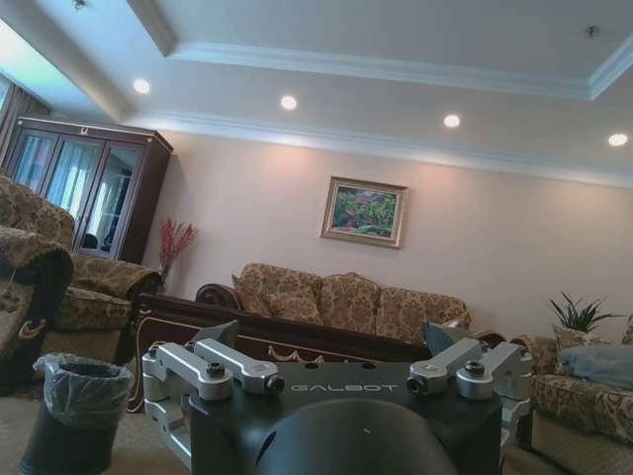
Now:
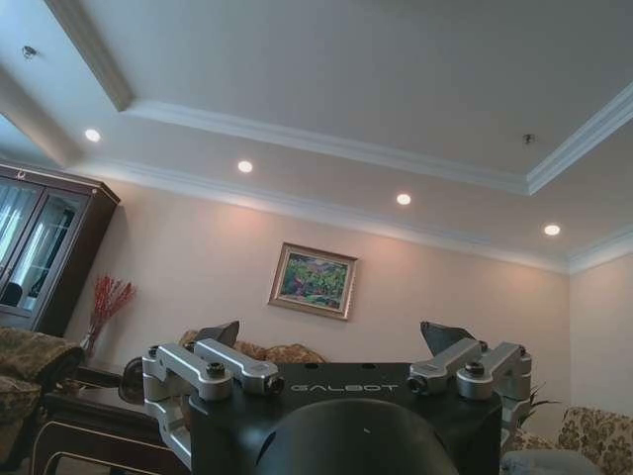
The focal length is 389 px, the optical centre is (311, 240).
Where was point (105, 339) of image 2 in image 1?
[174, 277]
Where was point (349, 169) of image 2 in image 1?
[394, 93]
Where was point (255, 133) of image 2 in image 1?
[297, 63]
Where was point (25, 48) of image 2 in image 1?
[75, 1]
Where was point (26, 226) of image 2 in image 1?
[94, 177]
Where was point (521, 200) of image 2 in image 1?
[583, 107]
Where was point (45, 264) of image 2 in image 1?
[114, 211]
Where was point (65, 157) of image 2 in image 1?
[120, 112]
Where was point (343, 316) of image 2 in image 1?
[395, 244]
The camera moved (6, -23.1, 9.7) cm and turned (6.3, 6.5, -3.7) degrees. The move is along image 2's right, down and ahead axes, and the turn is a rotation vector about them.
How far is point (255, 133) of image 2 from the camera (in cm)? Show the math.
Match in image 1: (297, 63)
Lens distortion: small
Corrected for the turn = (297, 63) rotated by (-6.3, -6.5, 3.7) degrees = (264, 109)
Parallax in y = 109 - 133 = -24 px
Pixels from centre = 109 - 240 = -131 px
Depth = (focal length * move down - pixels from centre * move ahead) / parallax = (389 * (-23.1) - (-131) * 9.7) / (-24) = (-8985.9 - (-1270.7)) / (-24) = -7715.2 / (-24) = 321.5 cm
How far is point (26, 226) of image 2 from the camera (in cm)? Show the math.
Match in image 1: (94, 177)
Lens distortion: small
Corrected for the turn = (94, 177) rotated by (-6.3, -6.5, 3.7) degrees = (39, 201)
Parallax in y = 201 - 226 = -25 px
Pixels from centre = 201 - 240 = -39 px
Depth = (focal length * move down - pixels from centre * move ahead) / parallax = (389 * (-23.1) - (-39) * 9.7) / (-25) = (-8985.9 - (-378.3)) / (-25) = -8607.6 / (-25) = 344.3 cm
